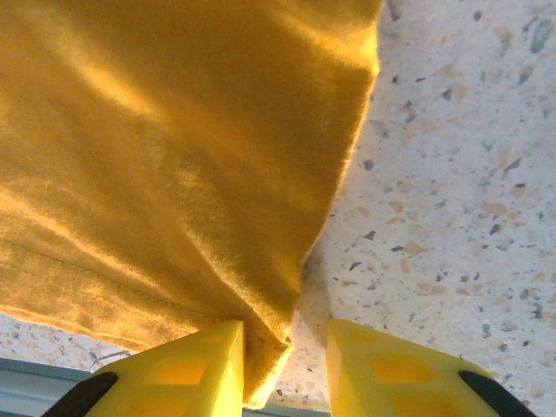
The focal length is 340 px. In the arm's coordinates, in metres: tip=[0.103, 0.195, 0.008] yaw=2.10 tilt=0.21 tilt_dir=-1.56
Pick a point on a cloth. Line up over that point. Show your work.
Cloth: pixel (178, 134)
Where the gripper would land: (284, 338)
Error right in the picture ≈ -0.023 m
Error up in the picture ≈ 0.055 m
Picture right, in the arm's axes = (cos(yaw), sin(yaw)) = (cos(2.10), sin(2.10)) = (-0.505, 0.863)
Picture up, in the arm's axes = (-sin(yaw), cos(yaw)) = (-0.863, -0.505)
Move = error right * picture right + error up * picture up = -0.023 * (-0.505, 0.863) + 0.055 * (-0.863, -0.505) = (-0.036, -0.048) m
Goal = tip + move = (0.103, 0.195) + (-0.036, -0.048) = (0.067, 0.147) m
Distance to move = sqrt((-0.036)^2 + (-0.048)^2) = 0.060 m
Lined up before the move (within 0.02 m)? 0.060 >= 0.02, so no
